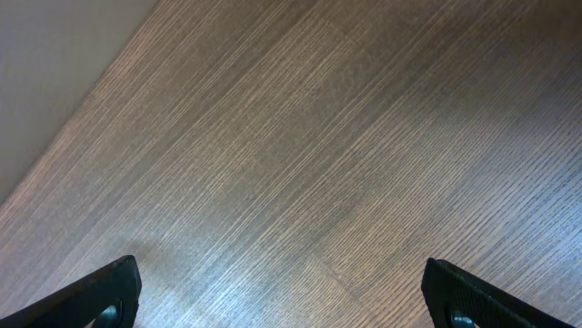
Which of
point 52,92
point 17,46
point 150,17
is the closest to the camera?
point 17,46

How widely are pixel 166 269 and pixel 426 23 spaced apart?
1.106 ft

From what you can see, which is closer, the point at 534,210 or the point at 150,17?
the point at 534,210

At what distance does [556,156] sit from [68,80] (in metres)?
0.45

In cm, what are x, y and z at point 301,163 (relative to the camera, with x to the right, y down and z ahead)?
(1.2, 0.1, 27.5)

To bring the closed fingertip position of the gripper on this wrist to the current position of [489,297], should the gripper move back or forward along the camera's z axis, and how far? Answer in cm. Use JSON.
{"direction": "back", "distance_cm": 2.8}

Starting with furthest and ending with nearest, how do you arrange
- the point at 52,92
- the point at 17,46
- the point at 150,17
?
the point at 150,17 > the point at 52,92 > the point at 17,46

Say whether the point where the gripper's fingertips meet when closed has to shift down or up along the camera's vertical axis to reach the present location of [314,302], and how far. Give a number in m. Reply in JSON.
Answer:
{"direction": "down", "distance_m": 0.091}

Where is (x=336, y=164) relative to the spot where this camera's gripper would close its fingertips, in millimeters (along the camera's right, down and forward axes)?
(44, -33, 175)

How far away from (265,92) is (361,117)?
9.3cm

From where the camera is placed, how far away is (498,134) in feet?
0.82

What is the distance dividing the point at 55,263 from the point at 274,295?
0.24 m

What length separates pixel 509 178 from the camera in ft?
0.81

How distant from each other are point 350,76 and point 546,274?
231 mm

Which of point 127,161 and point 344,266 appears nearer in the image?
point 344,266

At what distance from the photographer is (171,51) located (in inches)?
11.92

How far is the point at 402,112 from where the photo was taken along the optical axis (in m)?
0.26

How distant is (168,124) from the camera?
0.30 m

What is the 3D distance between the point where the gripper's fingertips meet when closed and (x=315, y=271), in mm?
184

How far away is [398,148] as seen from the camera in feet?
0.86

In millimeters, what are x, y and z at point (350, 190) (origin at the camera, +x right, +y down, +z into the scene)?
(56, 25, 266)

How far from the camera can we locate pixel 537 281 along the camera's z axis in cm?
23.8

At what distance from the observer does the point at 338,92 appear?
0.27 metres

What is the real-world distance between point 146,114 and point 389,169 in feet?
0.81

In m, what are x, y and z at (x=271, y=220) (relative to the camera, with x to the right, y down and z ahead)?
(-0.016, 0.054, 0.276)

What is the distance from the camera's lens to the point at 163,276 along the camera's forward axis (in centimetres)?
28.8

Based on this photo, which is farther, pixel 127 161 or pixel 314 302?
pixel 127 161
